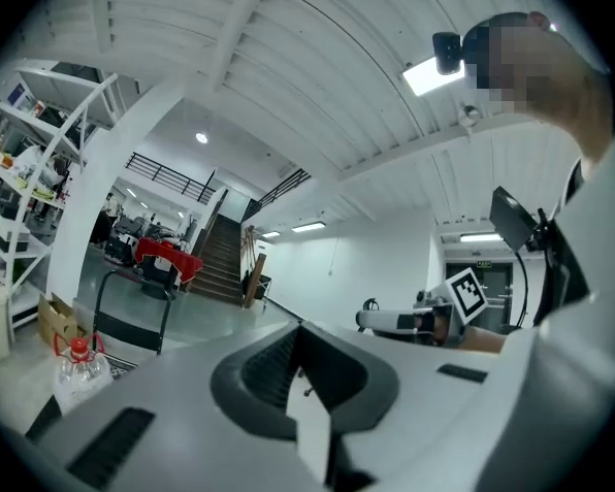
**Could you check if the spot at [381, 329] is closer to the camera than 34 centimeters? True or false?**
true

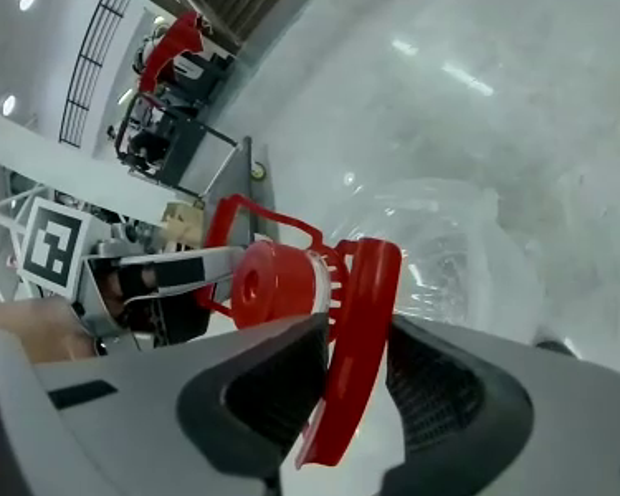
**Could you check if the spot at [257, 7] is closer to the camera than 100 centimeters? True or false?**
false

